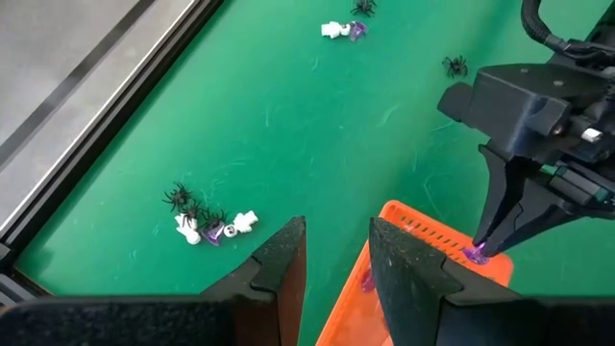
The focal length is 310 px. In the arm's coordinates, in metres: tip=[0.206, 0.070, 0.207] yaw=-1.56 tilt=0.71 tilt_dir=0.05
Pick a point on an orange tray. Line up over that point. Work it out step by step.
Orange tray: pixel (356, 327)
Going straight down, the gripper lands at: (328, 270)
Offset right in the picture: about 0.023 m
Offset up in the picture: about -0.050 m
Picture right, in the arm's axes = (cos(yaw), sin(yaw)) = (cos(-1.56), sin(-1.56)) = (0.011, -1.000)
Picture up, in the arm's axes = (-sin(yaw), cos(yaw)) = (1.000, 0.011)
Move = offset right * picture right + offset up * picture up = 0.023 * (0.011, -1.000) + (-0.050) * (1.000, 0.011) = (-0.050, -0.024) m
Target = tip + move = (0.206, 0.070) + (-0.050, -0.024) = (0.156, 0.046) m
Distance to move = sqrt((-0.050)^2 + (-0.024)^2) = 0.055 m
Lined up before moving (within 0.02 m)? 0.055 >= 0.02, so no
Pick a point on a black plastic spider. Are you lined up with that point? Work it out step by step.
Black plastic spider: pixel (455, 66)
Going straight down, the gripper lands at: (328, 270)
Offset right in the picture: about 0.160 m
Offset up in the picture: about 0.234 m
Picture right, in the arm's axes = (cos(yaw), sin(yaw)) = (cos(-1.56), sin(-1.56)) = (0.011, -1.000)
Picture up, in the arm's axes = (-sin(yaw), cos(yaw)) = (1.000, 0.011)
Move = offset right * picture right + offset up * picture up = 0.160 * (0.011, -1.000) + 0.234 * (1.000, 0.011) = (0.236, -0.157) m
Target = tip + move = (0.206, 0.070) + (0.236, -0.157) = (0.442, -0.087) m
Distance to move = sqrt(0.236^2 + (-0.157)^2) = 0.283 m
Lined up (within 0.02 m)? 0.283 >= 0.02, so no
